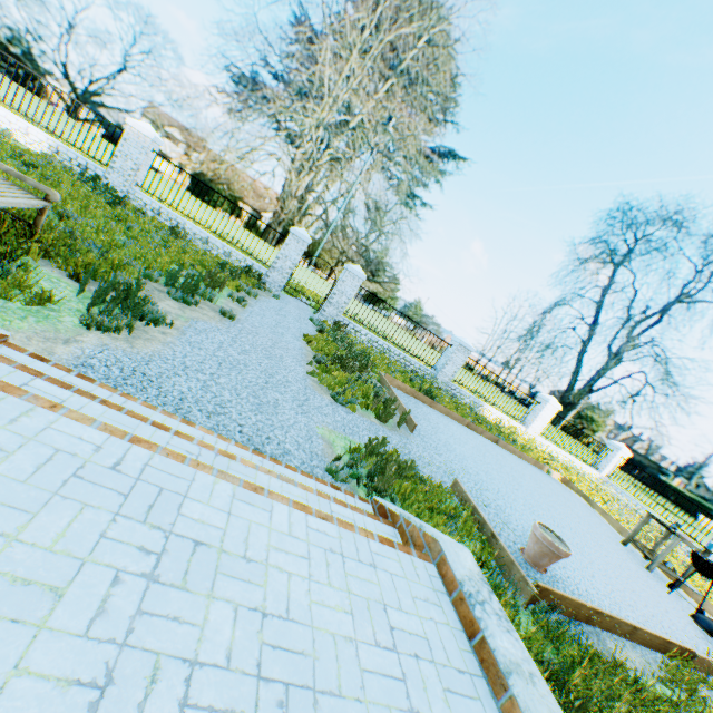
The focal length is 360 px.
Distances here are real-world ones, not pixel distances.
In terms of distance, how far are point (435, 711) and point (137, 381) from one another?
131 inches

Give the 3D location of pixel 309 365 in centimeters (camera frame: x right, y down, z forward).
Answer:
(-96, 19, 721)

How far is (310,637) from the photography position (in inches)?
57.3

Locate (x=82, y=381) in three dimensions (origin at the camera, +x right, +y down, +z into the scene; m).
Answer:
(-2.03, 0.19, 2.64)

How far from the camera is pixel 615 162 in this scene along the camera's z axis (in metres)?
54.3

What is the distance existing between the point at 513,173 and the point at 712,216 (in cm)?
2845

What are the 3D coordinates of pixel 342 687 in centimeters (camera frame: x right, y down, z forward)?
(-5, 126, 135)

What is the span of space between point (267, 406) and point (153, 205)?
10672 mm

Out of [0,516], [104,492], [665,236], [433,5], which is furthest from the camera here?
[665,236]

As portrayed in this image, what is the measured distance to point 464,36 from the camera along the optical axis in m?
51.2

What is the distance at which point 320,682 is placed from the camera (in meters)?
1.32

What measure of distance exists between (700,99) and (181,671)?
244 feet

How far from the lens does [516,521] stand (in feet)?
18.4

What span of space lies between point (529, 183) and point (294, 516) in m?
71.2

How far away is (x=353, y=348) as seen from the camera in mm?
9773

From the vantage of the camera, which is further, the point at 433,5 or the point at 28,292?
the point at 433,5

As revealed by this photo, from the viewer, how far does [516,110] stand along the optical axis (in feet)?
181

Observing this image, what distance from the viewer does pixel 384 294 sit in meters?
70.1

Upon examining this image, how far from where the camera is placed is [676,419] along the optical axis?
57.3m

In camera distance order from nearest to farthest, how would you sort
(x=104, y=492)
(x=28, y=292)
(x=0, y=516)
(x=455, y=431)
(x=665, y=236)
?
(x=0, y=516)
(x=104, y=492)
(x=28, y=292)
(x=455, y=431)
(x=665, y=236)

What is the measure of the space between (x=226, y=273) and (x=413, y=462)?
800 cm

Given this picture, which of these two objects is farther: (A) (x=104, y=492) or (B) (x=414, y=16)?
(B) (x=414, y=16)

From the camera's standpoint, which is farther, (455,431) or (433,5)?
(433,5)
